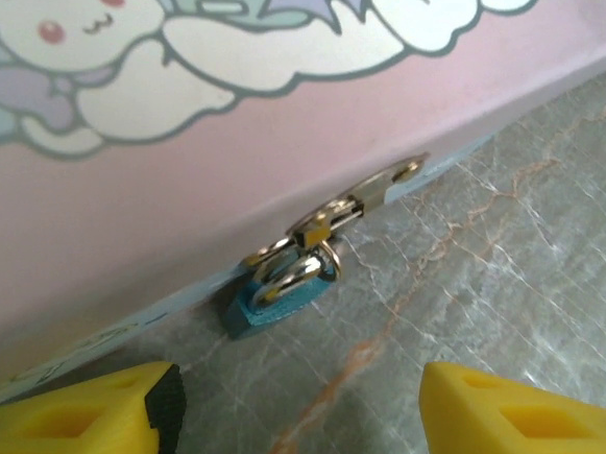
The spot at column 522, row 343 has a depth from the camera of 13.0 cm.
Straight-line distance, the spot at column 522, row 343 to the spot at column 460, row 351: 2.4 cm.
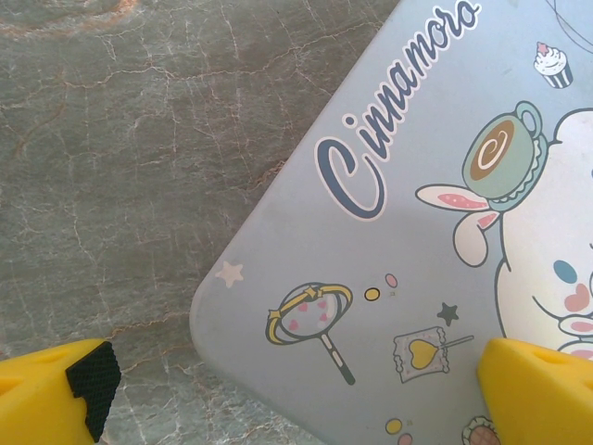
The spot at column 50, row 197 has a depth from the camera of 14.9 cm.
Straight-line distance, the spot at column 275, row 118 to the spot at column 294, row 281: 11.1 cm.
